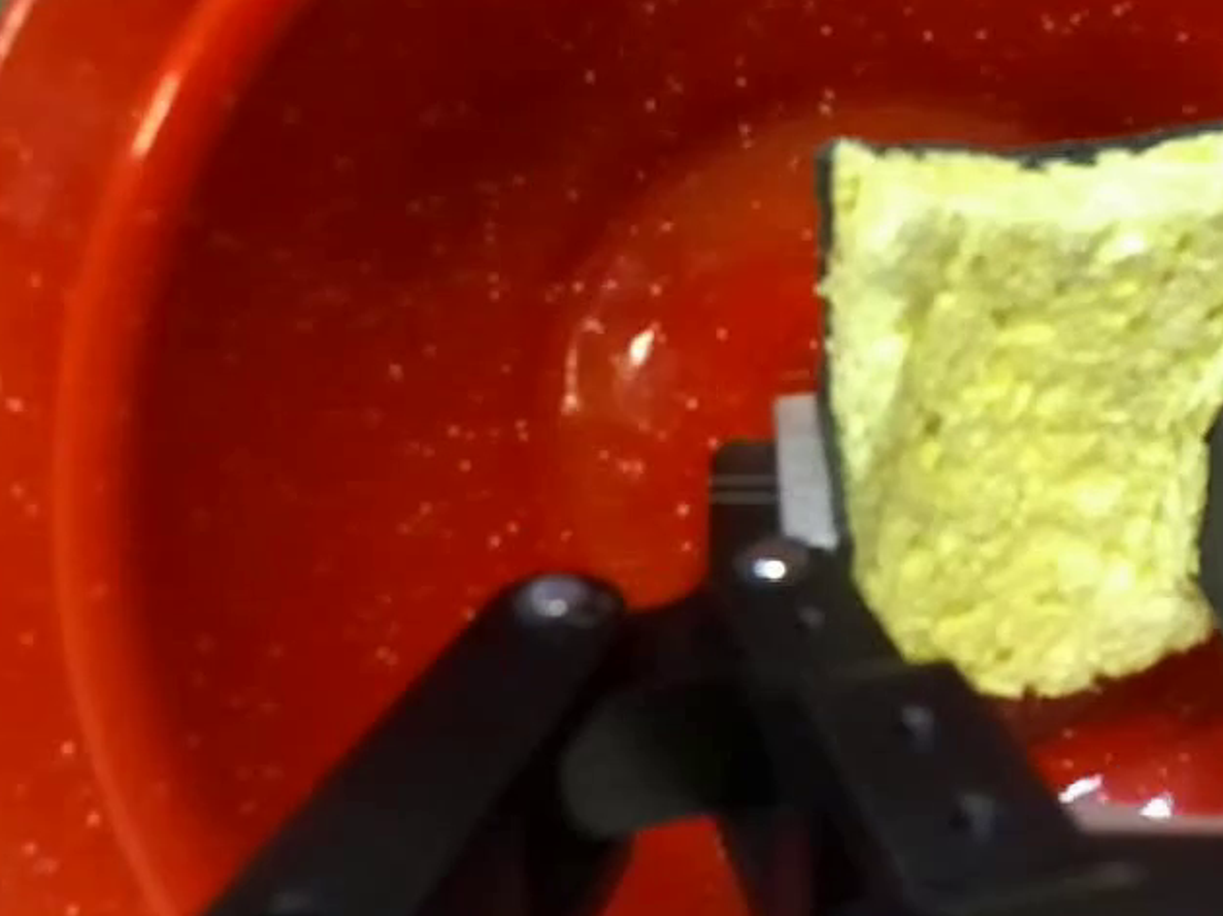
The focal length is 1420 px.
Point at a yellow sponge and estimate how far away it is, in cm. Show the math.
Pixel: (1058, 373)
Opposite edges: (1060, 154), (1086, 689)
Apparent size = √((1086 - 1060)² + (689 - 154)²) = 536 px
Real size ≈ 6.4 cm
Distance from the camera = focal length · real size / apparent size = 1420 · 6.4 / 536 = 17.0 cm
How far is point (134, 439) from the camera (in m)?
0.15
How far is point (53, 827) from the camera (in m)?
0.15
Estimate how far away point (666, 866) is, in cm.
18.0
